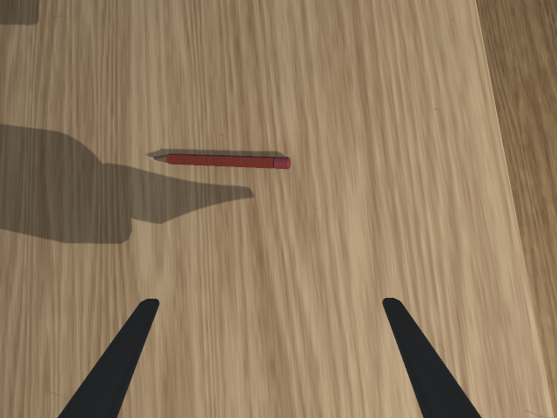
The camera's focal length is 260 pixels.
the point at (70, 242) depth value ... 9 inches
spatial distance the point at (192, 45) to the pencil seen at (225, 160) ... 4 inches
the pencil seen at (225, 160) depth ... 7 inches
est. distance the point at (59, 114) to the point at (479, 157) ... 13 inches
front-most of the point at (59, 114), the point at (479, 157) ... the point at (479, 157)
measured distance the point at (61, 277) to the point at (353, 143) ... 10 inches
